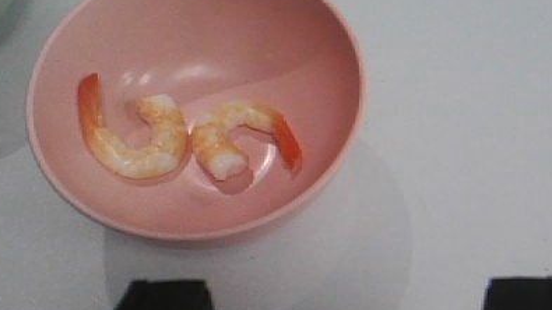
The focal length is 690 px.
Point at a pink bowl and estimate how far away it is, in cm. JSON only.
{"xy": [204, 31], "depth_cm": 32.8}
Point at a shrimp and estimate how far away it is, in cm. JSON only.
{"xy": [148, 161], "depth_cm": 30.9}
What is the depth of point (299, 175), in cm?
31.0
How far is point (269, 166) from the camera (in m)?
0.315
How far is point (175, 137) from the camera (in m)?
0.315
